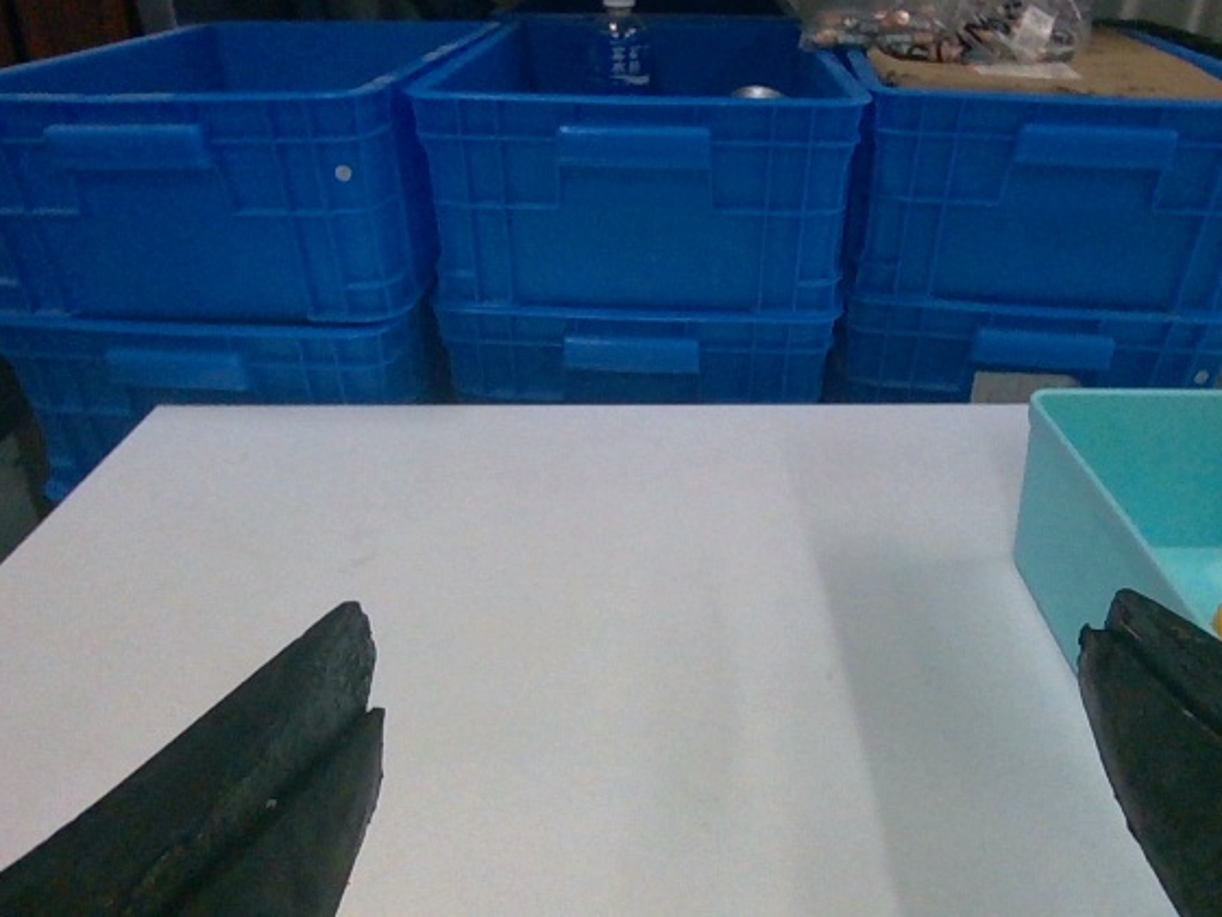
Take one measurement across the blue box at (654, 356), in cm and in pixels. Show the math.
Real span ≈ 29.4 cm
Endpoints: (447, 349), (824, 363)
Span in pixels = √((824 − 447)² + (363 − 349)²) = 377 px
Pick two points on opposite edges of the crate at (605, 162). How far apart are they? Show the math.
Real span ≈ 29.0 cm
Endpoints: (431, 160), (849, 166)
Span in pixels = √((849 − 431)² + (166 − 160)²) = 418 px
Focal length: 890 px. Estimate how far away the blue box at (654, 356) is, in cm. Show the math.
Depth = focal length × real span / span in pixels = 890 × 29.4 / 377 = 69.4 cm
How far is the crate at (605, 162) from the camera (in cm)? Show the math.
Depth = focal length × real span / span in pixels = 890 × 29.0 / 418 = 61.7 cm
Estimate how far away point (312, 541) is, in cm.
51.1
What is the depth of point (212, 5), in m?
1.014
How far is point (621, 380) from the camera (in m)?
0.689
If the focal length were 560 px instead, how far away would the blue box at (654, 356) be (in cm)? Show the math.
Depth = focal length × real span / span in pixels = 560 × 29.4 / 377 = 43.7 cm
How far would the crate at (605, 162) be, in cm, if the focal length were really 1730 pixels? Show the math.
Depth = focal length × real span / span in pixels = 1730 × 29.0 / 418 = 120.0 cm
